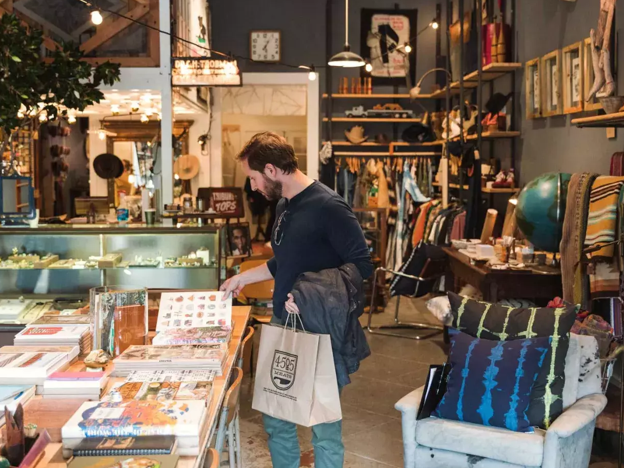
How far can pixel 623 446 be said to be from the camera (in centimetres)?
358

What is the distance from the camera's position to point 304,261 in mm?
2929

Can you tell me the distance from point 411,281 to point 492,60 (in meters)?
2.25

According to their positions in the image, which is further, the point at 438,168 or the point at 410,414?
the point at 438,168

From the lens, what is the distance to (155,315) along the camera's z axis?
3585mm

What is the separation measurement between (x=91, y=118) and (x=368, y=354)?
9661 mm

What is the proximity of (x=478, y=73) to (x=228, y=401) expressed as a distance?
5.20m

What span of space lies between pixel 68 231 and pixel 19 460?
374cm

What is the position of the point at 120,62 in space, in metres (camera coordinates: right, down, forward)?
(-1.73, -1.55, 6.53)

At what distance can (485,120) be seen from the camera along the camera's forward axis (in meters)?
7.12

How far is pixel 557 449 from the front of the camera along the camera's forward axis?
112 inches

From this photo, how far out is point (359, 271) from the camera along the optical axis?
2.83 metres

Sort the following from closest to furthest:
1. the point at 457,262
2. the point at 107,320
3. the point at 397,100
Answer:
the point at 107,320 → the point at 457,262 → the point at 397,100

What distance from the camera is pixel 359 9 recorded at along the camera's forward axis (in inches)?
376

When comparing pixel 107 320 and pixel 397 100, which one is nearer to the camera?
pixel 107 320

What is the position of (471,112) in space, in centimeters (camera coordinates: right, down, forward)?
(170, -129, 764)

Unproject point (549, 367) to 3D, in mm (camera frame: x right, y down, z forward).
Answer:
(1011, 567, 3076)

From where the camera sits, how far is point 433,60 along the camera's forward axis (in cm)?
969

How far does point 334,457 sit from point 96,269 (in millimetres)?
3152

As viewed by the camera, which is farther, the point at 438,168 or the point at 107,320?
the point at 438,168

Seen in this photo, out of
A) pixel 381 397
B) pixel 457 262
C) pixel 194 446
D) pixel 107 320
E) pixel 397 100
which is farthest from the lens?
pixel 397 100

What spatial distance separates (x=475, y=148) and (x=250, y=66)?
3453 mm

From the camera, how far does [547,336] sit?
313cm
